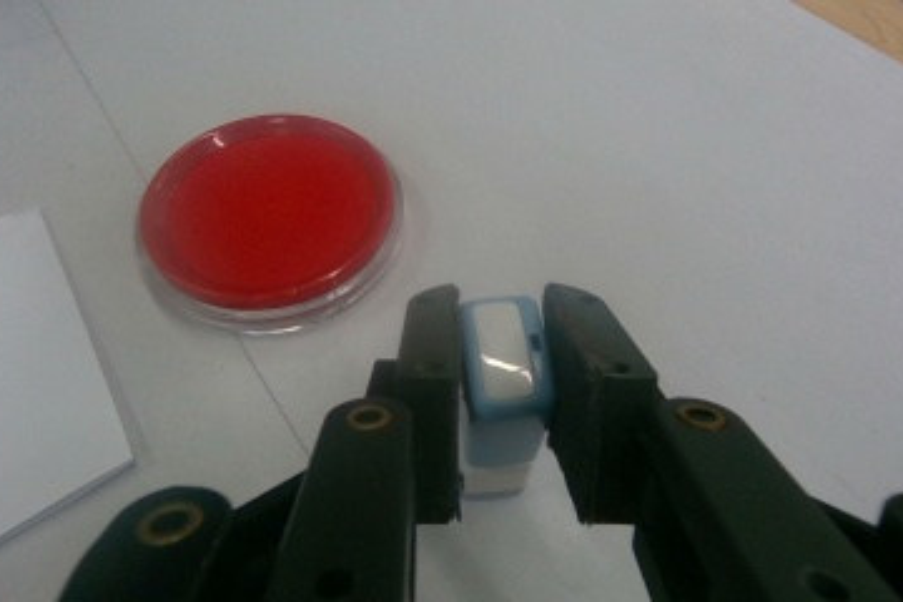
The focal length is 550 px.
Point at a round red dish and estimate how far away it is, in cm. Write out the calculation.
Location: (272, 209)
Edges: (141, 219), (397, 219)
Span in pixels = 397 − 141 = 256 px
Real span ≈ 7.6 cm
Depth = focal length × real span ÷ span in pixels = 550 × 7.6 ÷ 256 = 16.3 cm
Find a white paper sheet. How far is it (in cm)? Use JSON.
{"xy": [23, 435], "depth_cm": 13.9}
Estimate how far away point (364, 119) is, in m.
0.208
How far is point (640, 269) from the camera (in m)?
0.176
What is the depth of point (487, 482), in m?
0.124
